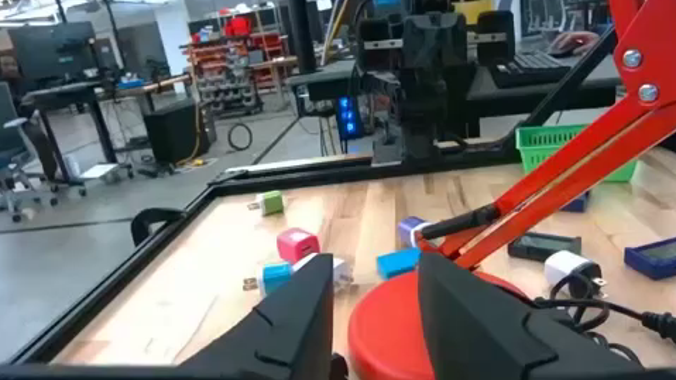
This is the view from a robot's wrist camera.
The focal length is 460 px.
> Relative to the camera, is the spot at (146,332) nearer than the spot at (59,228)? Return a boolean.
true
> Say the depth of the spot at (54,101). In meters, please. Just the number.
3.69
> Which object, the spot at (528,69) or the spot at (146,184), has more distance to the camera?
spot at (146,184)
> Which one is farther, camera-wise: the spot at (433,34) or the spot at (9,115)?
spot at (9,115)
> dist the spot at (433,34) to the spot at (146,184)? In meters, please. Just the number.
3.95
